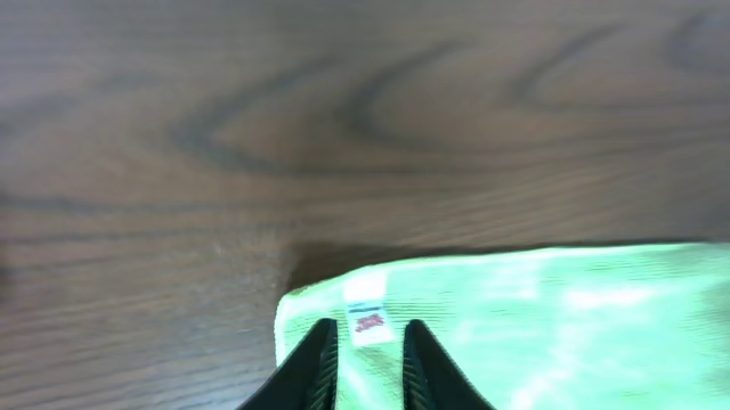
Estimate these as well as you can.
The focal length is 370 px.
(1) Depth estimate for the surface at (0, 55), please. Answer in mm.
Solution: 194 millimetres
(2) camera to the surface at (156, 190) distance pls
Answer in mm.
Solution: 195 millimetres
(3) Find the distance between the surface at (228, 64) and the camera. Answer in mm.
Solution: 212 millimetres
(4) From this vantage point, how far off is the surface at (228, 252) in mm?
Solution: 196 millimetres
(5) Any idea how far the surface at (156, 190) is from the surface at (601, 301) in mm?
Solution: 263 millimetres
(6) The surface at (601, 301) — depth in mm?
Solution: 222 millimetres
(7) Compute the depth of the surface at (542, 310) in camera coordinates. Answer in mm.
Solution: 216 millimetres
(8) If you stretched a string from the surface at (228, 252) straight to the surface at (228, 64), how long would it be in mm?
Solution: 108 millimetres
